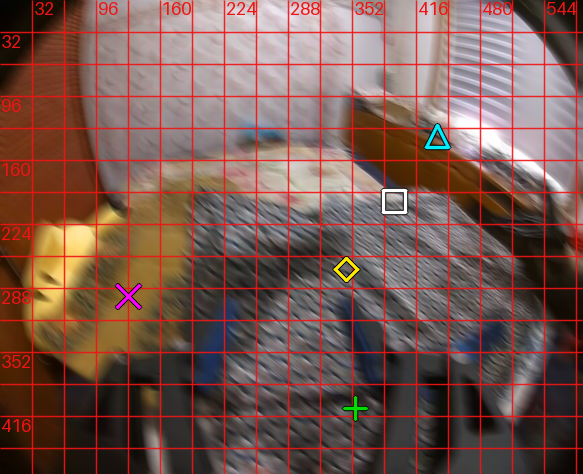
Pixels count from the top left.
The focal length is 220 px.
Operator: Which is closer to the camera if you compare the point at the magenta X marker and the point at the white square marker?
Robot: the point at the magenta X marker
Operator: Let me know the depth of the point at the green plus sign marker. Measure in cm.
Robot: 14.2 centimetres
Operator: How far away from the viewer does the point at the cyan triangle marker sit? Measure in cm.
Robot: 132.2 centimetres
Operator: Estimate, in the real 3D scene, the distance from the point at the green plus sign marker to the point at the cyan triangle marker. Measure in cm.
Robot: 188.2 centimetres
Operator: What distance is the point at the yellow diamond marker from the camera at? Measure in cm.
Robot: 25.7 centimetres
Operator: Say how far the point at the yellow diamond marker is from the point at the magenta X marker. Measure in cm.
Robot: 23.5 centimetres
